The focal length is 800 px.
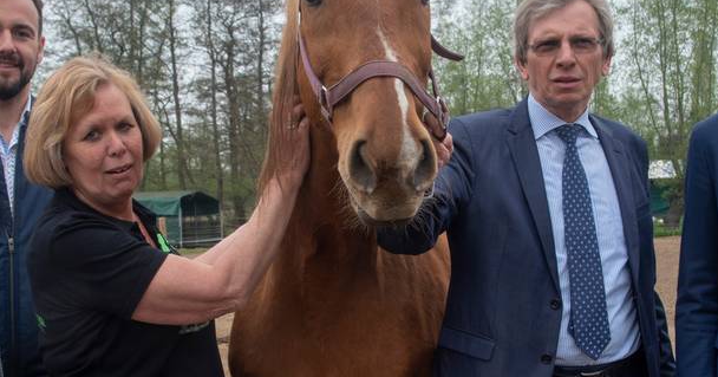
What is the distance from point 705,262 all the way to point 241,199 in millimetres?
28829

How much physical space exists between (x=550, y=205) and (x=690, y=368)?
0.56 m

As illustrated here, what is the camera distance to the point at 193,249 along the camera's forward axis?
2369 cm

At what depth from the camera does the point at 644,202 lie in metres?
2.35

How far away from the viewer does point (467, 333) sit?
222 cm

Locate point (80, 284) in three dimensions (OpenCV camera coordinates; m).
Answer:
(-0.63, 0.22, 1.81)

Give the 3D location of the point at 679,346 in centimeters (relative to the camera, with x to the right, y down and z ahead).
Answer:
(86, 42, 212)

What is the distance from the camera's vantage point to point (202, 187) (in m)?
30.1

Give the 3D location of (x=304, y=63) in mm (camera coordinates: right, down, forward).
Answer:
(-138, -314, 2034)

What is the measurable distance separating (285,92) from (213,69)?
22.6 m

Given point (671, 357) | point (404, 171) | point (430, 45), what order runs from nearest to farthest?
1. point (404, 171)
2. point (430, 45)
3. point (671, 357)

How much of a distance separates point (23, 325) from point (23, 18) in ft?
3.56

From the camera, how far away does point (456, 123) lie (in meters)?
2.40

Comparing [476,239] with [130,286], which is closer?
[130,286]

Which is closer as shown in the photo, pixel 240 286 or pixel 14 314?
pixel 240 286

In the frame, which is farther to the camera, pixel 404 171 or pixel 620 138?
pixel 620 138

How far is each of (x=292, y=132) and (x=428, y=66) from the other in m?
0.40

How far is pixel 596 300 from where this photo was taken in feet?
7.01

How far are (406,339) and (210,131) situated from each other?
77.3 feet

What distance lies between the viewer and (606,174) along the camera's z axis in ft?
7.53

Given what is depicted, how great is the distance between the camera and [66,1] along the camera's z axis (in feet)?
81.9

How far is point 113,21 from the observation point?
25.2m

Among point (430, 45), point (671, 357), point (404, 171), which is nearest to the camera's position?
point (404, 171)
